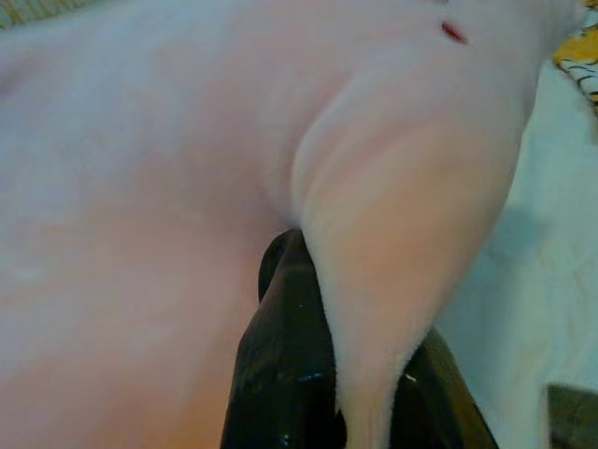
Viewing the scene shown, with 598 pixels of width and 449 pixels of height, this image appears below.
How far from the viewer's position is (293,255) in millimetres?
69

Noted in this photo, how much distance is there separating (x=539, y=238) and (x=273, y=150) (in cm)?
31.5

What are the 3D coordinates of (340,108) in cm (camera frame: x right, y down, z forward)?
(0.9, -2.5, 8.1)

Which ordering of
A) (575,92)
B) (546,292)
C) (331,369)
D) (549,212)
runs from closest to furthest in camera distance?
(331,369) → (546,292) → (549,212) → (575,92)

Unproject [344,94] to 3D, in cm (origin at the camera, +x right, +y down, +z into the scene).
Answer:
(1.0, -2.9, 8.3)

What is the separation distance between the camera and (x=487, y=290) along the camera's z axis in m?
0.291

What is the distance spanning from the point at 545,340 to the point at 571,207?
0.515 feet

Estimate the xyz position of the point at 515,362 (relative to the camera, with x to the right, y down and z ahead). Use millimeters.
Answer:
(140, 89, 244)

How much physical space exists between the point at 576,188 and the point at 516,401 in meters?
0.242

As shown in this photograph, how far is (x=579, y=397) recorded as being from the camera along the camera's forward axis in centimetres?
22.1

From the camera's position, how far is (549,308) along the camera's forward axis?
0.888ft

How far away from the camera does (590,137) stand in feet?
1.402

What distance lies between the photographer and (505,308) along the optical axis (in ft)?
0.909

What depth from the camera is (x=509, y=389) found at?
9.12 inches

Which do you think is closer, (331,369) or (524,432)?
(331,369)

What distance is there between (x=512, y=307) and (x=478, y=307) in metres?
0.023

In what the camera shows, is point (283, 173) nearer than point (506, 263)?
Yes

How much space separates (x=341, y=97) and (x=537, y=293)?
0.273 m

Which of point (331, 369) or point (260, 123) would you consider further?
point (260, 123)

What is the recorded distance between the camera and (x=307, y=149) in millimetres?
82

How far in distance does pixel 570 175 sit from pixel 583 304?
171 millimetres

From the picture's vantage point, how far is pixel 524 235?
1.079ft

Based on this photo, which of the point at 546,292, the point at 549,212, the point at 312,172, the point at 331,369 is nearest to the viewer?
the point at 331,369
